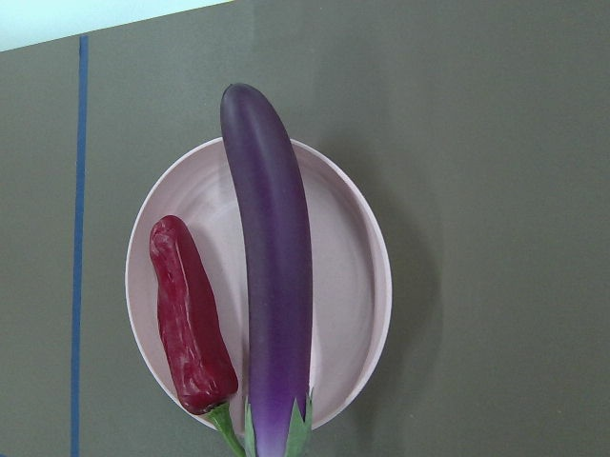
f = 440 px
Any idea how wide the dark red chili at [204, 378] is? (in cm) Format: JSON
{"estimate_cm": 4}
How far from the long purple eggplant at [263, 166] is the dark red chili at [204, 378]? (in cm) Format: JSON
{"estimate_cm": 16}
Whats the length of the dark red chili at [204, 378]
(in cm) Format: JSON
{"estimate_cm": 14}
